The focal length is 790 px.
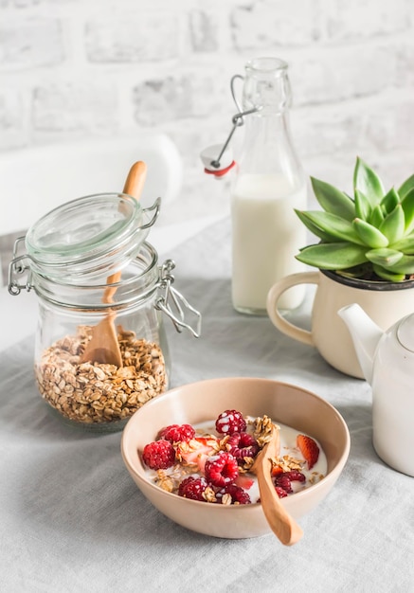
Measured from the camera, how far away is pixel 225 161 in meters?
0.95

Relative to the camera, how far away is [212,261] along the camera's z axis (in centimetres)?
112

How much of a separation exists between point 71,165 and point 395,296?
0.52m

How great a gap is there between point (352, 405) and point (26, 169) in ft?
1.85

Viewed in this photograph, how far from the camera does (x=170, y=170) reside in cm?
117

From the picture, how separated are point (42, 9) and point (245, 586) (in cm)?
115

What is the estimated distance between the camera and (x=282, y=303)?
3.29 ft

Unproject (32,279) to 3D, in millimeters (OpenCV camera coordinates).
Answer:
(-174, -17, 790)

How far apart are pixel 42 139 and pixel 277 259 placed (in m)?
0.74

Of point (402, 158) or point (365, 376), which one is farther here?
point (402, 158)

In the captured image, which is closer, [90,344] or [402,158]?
[90,344]

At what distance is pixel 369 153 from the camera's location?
1.95m

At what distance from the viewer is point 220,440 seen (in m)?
0.70

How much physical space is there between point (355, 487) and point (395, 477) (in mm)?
40

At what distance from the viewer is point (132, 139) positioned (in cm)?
114

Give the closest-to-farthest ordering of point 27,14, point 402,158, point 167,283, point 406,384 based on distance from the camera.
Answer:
point 406,384
point 167,283
point 27,14
point 402,158

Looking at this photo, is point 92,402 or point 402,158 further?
point 402,158

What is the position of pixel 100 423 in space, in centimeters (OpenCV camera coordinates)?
(-10, 13, 78)

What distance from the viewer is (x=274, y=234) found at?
963 millimetres

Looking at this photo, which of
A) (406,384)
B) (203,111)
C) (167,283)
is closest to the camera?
(406,384)

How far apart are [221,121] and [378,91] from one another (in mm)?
423

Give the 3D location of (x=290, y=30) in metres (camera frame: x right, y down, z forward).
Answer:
(0.18, -0.57, 1.69)

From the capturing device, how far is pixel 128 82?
5.16ft
